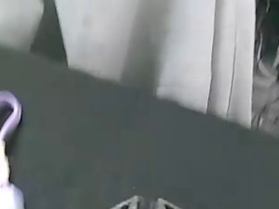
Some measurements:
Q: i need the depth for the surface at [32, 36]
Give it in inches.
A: 24.5 inches
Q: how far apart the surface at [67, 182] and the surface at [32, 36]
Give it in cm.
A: 25.7 centimeters
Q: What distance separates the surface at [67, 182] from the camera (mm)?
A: 458 millimeters
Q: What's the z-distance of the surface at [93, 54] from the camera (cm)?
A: 60.5 centimeters
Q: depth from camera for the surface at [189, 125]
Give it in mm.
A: 531 millimeters
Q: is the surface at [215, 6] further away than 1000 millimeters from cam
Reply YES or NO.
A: NO
